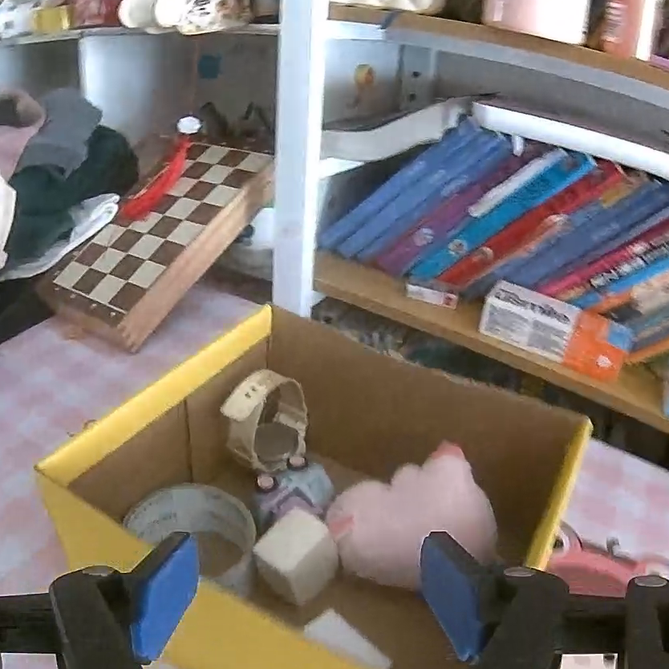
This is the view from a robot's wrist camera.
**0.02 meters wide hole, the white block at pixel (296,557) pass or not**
No.

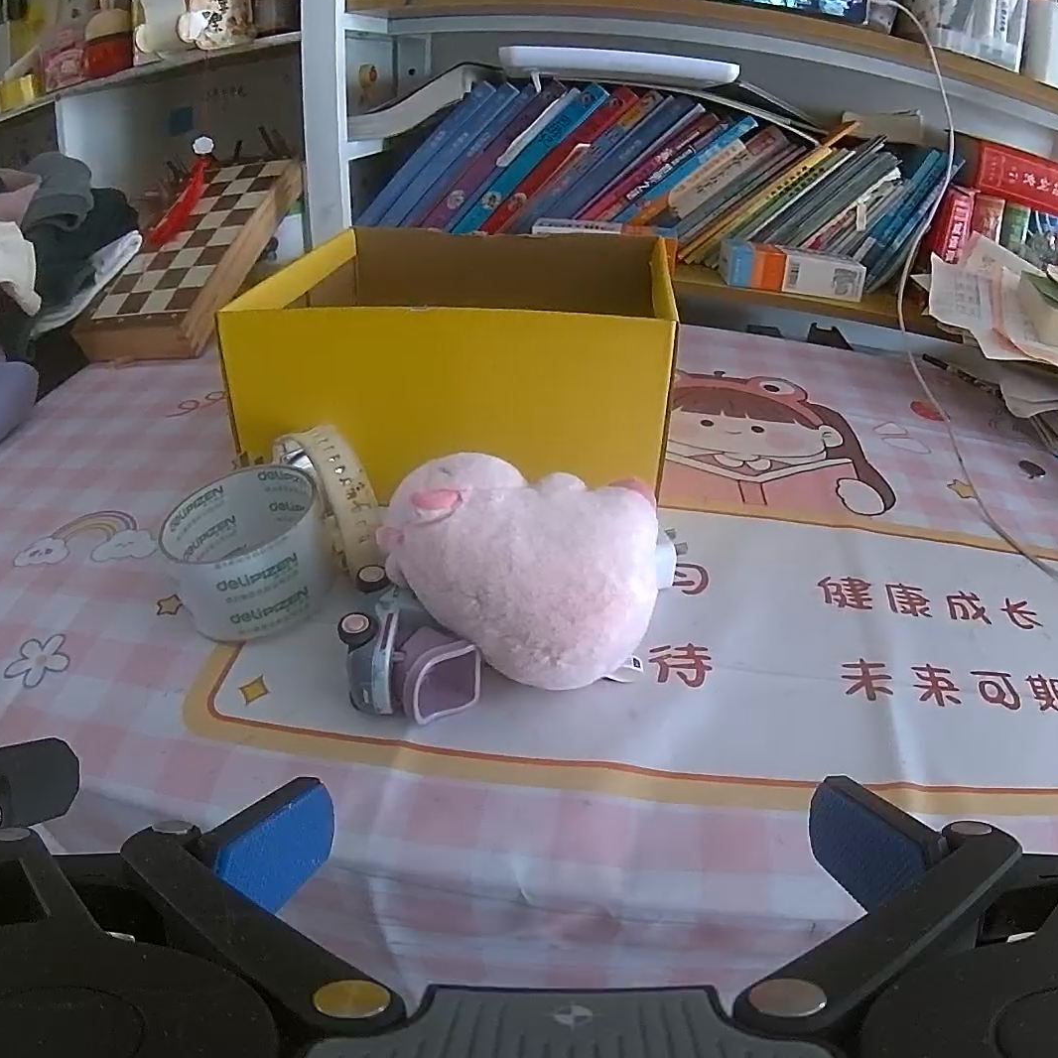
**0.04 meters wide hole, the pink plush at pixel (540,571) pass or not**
No.

